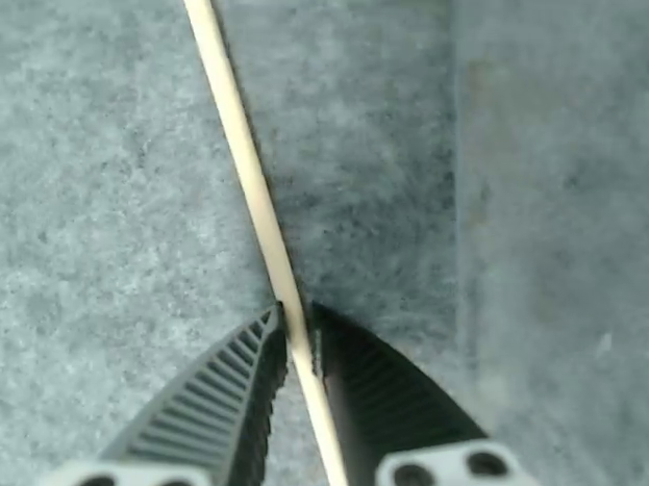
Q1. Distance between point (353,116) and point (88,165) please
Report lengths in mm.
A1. 58 millimetres

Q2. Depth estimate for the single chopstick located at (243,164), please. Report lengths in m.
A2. 0.098 metres

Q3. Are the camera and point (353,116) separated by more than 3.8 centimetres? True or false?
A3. True

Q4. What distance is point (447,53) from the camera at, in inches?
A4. 3.4 inches

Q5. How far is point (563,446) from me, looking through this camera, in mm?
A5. 106 millimetres

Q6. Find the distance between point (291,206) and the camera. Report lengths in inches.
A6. 3.9 inches

